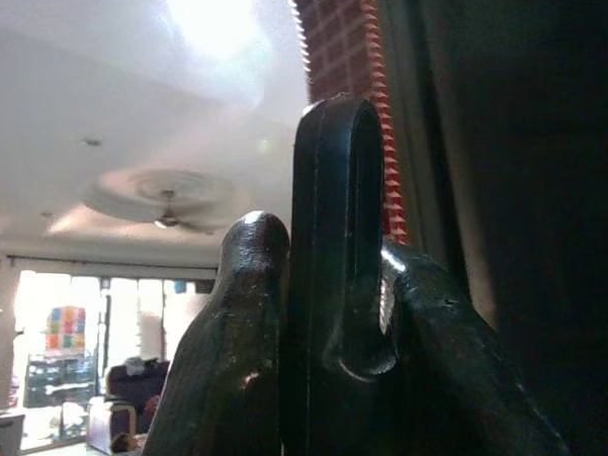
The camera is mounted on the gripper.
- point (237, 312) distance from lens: 6.5 cm
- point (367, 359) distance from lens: 7.1 cm
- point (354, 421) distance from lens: 6.5 cm
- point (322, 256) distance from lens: 7.4 cm
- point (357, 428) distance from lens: 6.5 cm
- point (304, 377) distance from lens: 6.9 cm
